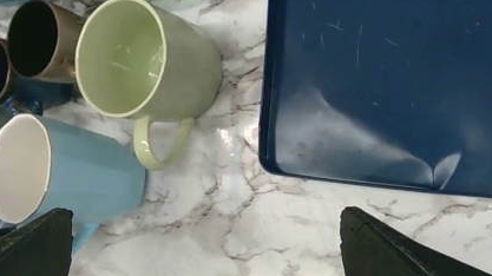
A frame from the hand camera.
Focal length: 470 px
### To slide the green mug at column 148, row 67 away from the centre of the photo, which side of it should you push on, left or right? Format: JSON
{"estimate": "right"}

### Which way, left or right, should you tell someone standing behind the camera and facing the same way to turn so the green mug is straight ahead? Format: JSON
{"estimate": "left"}

